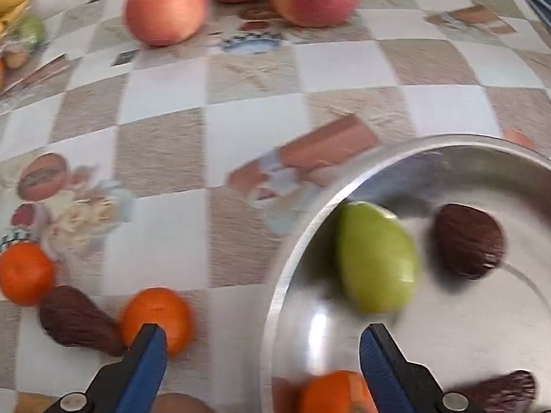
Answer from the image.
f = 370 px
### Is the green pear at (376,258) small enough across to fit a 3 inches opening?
yes

